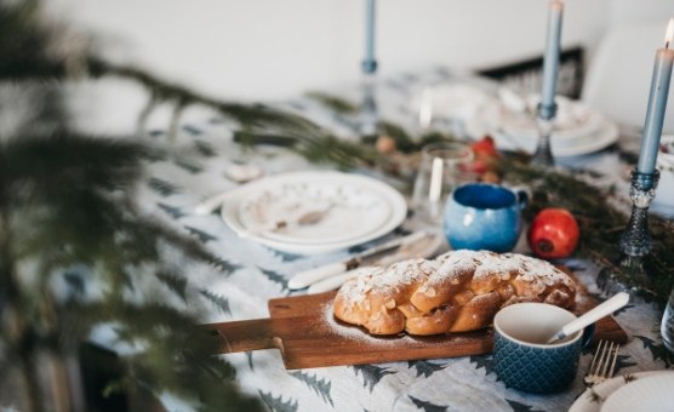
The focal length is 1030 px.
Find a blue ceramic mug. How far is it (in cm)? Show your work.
Position in the image: (533, 348)
Opposite edges: (497, 313), (572, 381)
Size in the image = √((572 − 497)² + (381 − 313)²) = 101 px
True size ≈ 10.6 cm
Depth = focal length × true size ÷ size in the image = 1030 × 10.6 ÷ 101 = 108.1 cm
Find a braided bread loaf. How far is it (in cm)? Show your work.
Position in the image: (447, 292)
Opposite edges: (333, 307), (569, 278)
Size in the image = √((569 − 333)² + (307 − 278)²) = 238 px
True size ≈ 27.0 cm
Depth = focal length × true size ÷ size in the image = 1030 × 27.0 ÷ 238 = 116.8 cm
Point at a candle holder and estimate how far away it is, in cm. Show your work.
Position in the image: (634, 240)
Opposite edges: (622, 291), (649, 173)
Size in the image = √((649 − 622)² + (291 − 173)²) = 121 px
True size ≈ 15.0 cm
Depth = focal length × true size ÷ size in the image = 1030 × 15.0 ÷ 121 = 127.7 cm
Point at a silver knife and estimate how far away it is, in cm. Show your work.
Position in the image: (354, 261)
Opposite edges: (287, 286), (432, 233)
Size in the image = √((432 − 287)² + (286 − 233)²) = 154 px
True size ≈ 19.4 cm
Depth = focal length × true size ÷ size in the image = 1030 × 19.4 ÷ 154 = 129.8 cm
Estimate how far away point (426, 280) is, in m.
1.174
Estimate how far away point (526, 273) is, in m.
1.189
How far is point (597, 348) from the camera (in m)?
1.155
